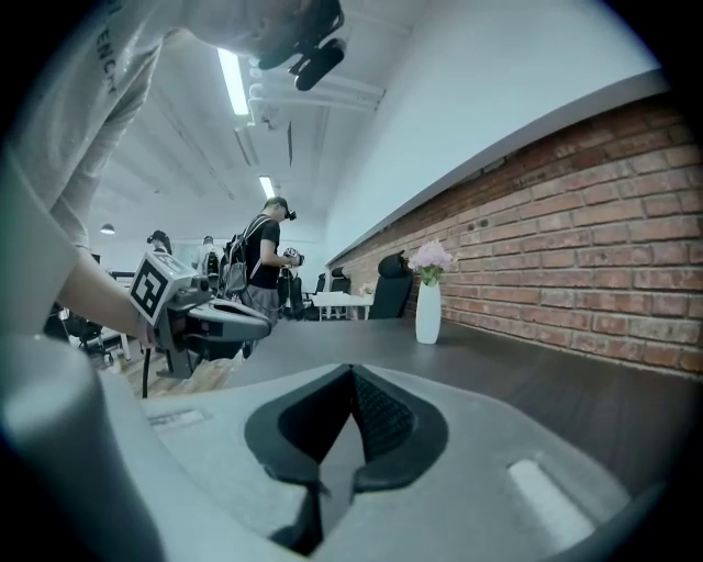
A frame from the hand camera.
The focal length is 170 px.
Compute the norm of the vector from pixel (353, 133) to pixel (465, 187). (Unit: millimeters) 2325 mm
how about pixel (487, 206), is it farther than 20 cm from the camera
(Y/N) Y
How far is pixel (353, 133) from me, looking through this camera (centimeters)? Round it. 204 cm
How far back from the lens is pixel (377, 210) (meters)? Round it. 1.36 m
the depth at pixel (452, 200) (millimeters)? 753 mm
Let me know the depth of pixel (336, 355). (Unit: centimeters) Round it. 41 cm
